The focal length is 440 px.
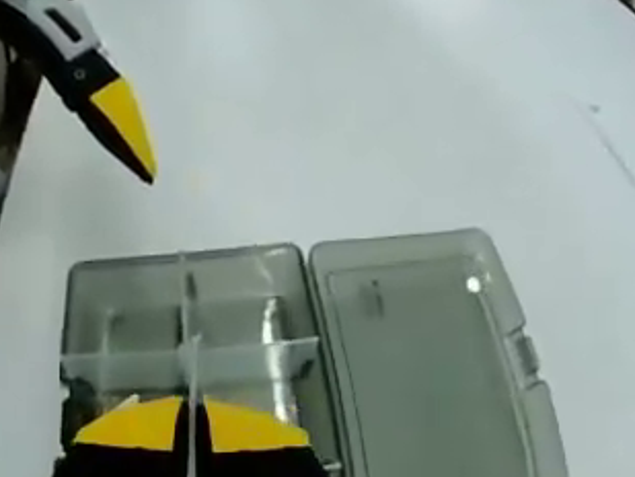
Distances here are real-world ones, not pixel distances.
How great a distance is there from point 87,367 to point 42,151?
21.9 cm

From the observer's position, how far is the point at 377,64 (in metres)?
0.406

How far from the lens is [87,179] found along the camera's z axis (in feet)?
0.923

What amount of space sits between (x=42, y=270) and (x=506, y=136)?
1.279 feet

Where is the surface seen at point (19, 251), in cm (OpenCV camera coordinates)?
(-19.4, 1.2, 23.8)

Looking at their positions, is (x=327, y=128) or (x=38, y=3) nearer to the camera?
(x=38, y=3)

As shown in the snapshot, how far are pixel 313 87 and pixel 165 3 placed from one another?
9.97 inches

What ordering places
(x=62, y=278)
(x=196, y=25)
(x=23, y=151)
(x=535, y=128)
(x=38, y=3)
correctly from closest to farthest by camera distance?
1. (x=38, y=3)
2. (x=62, y=278)
3. (x=23, y=151)
4. (x=535, y=128)
5. (x=196, y=25)

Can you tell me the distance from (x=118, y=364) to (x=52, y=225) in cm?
14.4

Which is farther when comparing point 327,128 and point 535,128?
point 535,128

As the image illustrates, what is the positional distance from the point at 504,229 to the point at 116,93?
27.0cm

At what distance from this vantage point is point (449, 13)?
1.671 ft

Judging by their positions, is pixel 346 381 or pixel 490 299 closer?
pixel 346 381

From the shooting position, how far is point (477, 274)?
24.4cm

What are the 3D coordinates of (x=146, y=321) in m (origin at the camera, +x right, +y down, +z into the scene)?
(-0.093, 0.048, 0.226)

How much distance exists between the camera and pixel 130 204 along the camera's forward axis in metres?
0.274

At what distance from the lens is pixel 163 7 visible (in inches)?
17.71

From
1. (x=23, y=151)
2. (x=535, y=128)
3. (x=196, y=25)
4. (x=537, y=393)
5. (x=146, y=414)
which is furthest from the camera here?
(x=196, y=25)

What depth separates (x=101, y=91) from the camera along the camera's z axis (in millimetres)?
170

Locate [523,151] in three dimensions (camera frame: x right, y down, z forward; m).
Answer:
(0.191, -0.072, 0.358)

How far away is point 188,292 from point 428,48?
374 millimetres

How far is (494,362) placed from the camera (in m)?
0.216

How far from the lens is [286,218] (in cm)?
28.3
